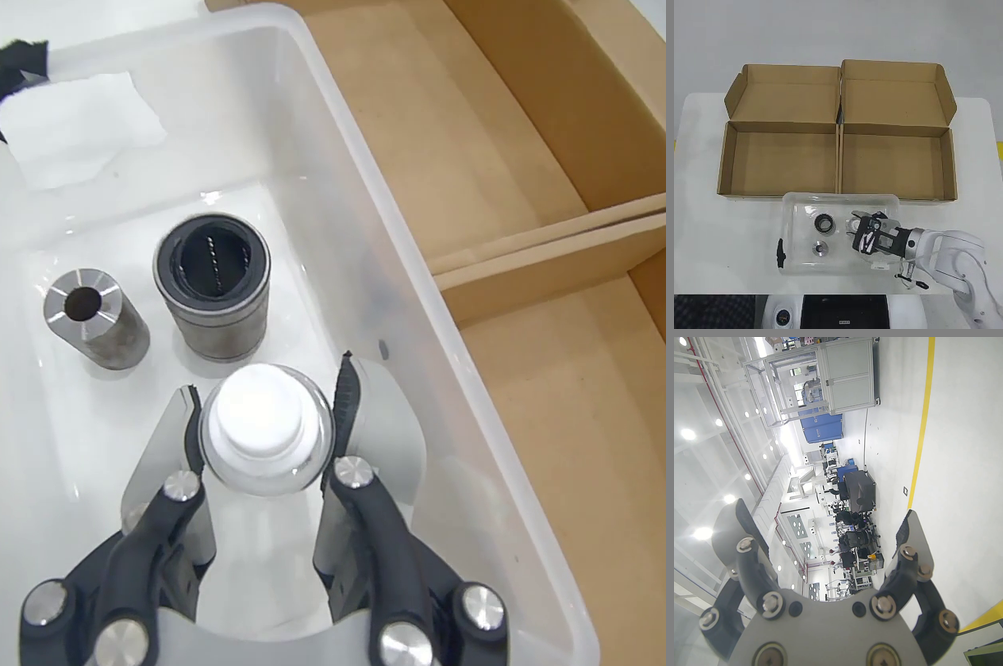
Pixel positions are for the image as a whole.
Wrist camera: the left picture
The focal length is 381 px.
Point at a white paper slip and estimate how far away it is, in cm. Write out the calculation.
Position in the image: (83, 132)
Endpoints: (58, 82), (102, 170)
Size in the image = √((102 − 58)² + (170 − 82)²) = 98 px
True size ≈ 4.6 cm
Distance from the camera = focal length × true size ÷ size in the image = 381 × 4.6 ÷ 98 = 17.9 cm
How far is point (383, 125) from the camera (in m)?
0.270
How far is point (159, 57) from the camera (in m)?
0.167
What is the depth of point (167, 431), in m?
0.106
